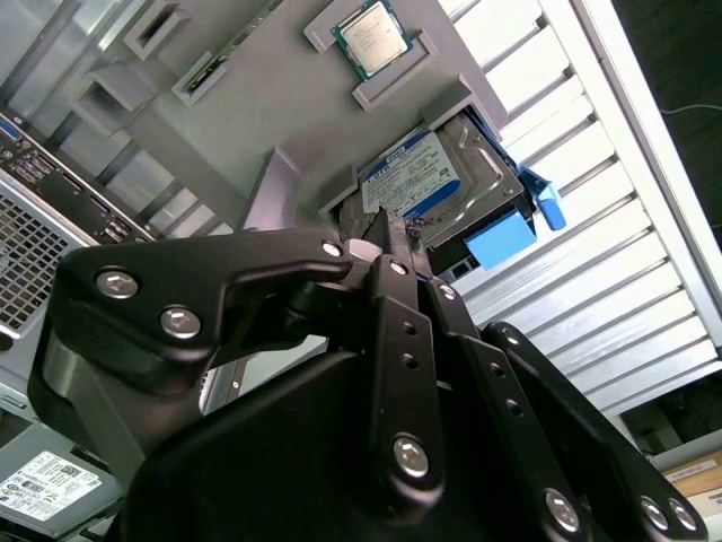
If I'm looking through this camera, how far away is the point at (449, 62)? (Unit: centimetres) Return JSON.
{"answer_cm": 29.2}

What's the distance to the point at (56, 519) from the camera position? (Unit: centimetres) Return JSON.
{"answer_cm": 31.2}

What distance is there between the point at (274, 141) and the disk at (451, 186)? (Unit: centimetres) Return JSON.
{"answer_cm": 15.4}

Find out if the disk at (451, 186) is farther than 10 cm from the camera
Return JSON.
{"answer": true}

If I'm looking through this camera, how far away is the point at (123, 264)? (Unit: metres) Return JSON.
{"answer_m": 0.077}

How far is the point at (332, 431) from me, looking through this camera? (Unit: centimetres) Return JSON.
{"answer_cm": 7.2}

